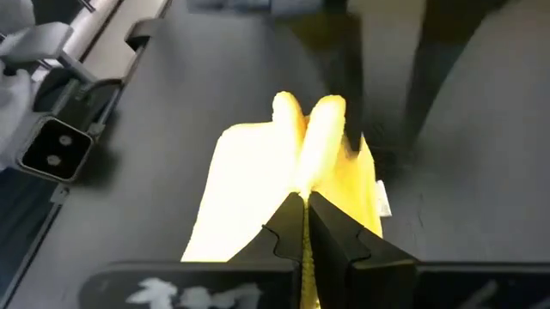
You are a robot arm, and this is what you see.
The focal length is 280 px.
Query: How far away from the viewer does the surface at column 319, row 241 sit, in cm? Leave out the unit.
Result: 8.1
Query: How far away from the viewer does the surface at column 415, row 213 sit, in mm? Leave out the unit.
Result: 159
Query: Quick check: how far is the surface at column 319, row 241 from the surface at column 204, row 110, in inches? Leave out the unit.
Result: 7.1
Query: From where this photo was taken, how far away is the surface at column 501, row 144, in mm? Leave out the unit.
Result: 161
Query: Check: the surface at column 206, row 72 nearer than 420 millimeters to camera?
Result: yes
